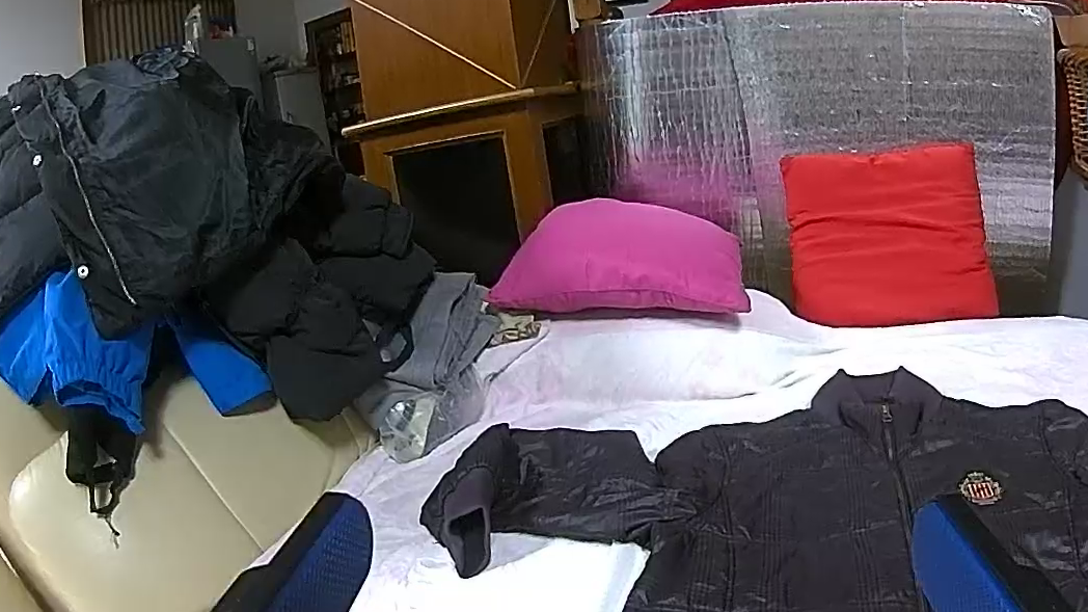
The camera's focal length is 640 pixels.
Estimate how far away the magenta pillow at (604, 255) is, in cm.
105.0
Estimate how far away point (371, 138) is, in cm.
122.2
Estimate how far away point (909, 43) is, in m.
1.115
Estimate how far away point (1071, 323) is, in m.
0.934
